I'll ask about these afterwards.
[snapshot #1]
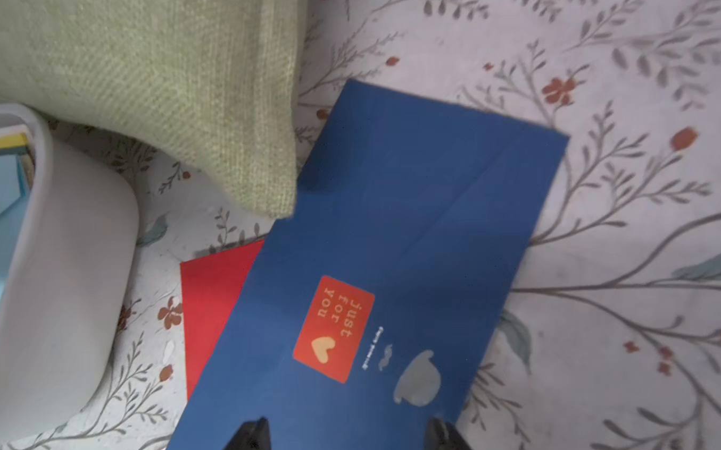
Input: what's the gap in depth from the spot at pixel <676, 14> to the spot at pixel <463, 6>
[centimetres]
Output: 3.1 centimeters
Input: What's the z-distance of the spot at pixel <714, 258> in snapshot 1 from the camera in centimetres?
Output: 13.1 centimeters
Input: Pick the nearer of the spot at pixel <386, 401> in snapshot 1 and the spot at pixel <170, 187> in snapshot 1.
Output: The spot at pixel <386, 401> in snapshot 1
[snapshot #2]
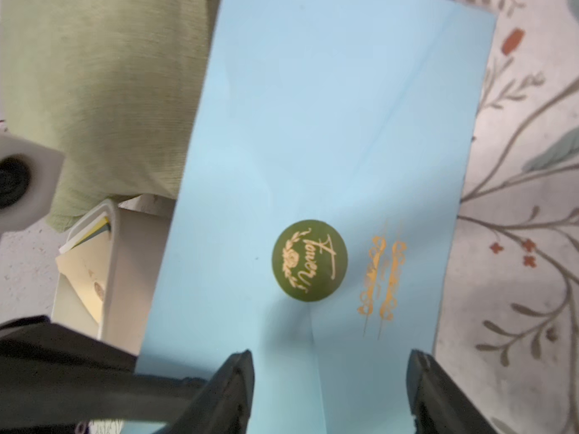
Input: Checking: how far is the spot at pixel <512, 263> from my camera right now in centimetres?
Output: 9.1 centimeters
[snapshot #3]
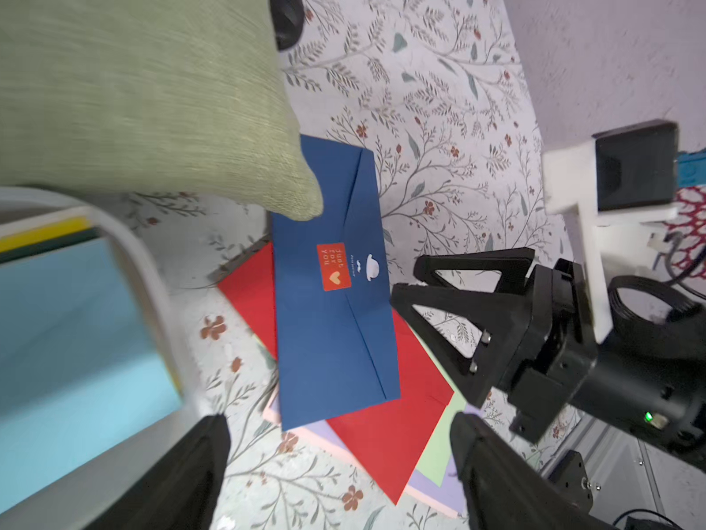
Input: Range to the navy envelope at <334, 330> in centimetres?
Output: 24.3 centimeters
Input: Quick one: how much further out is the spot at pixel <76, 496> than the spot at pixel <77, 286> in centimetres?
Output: 3.5 centimeters
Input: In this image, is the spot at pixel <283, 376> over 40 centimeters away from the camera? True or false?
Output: False
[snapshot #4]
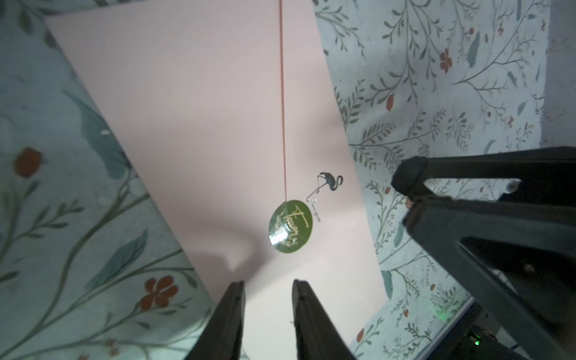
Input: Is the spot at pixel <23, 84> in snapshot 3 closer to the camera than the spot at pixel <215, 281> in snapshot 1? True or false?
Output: True
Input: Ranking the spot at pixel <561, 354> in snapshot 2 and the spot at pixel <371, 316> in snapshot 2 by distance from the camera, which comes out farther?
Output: The spot at pixel <371, 316> in snapshot 2
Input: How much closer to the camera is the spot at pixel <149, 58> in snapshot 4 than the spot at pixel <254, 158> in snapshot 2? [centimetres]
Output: 3.9 centimeters
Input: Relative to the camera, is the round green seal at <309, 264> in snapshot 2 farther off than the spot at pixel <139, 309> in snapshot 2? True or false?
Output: False
